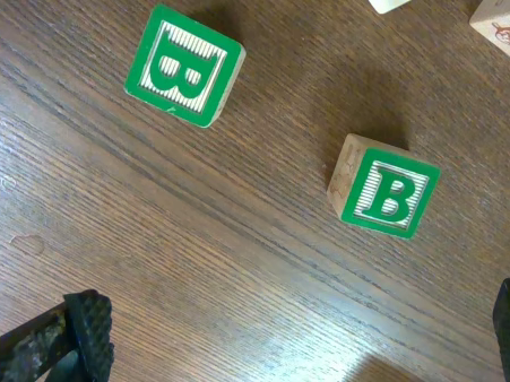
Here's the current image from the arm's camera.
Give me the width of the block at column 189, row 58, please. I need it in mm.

Around 31 millimeters across.

